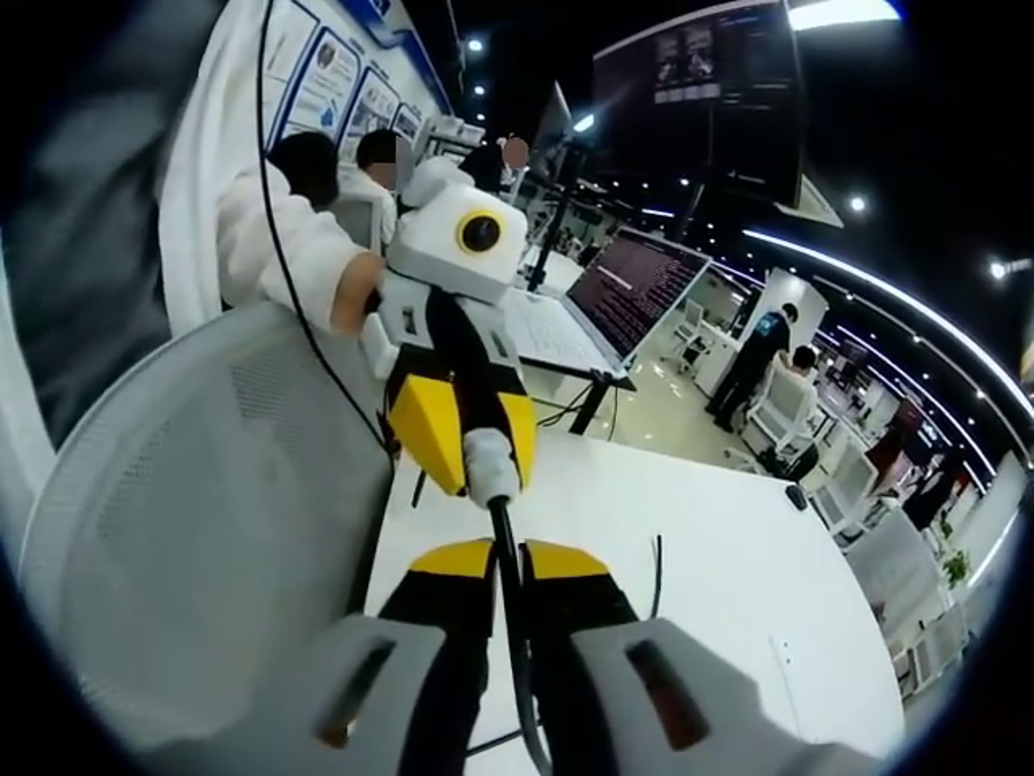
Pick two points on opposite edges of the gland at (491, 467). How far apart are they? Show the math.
True span ~ 1.9 cm
Opposite edges: (465, 470), (515, 465)
Apparent span = sqrt((515 - 465)**2 + (470 - 465)**2) = 50 px
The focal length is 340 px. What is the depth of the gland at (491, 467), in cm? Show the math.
Distance = focal length * true span / apparent span = 340 * 1.9 / 50 = 12.9 cm
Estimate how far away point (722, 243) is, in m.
4.40
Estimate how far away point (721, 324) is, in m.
4.67
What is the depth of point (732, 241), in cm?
431.4
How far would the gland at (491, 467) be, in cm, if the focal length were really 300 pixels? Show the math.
Distance = focal length * true span / apparent span = 300 * 1.9 / 50 = 11.4 cm
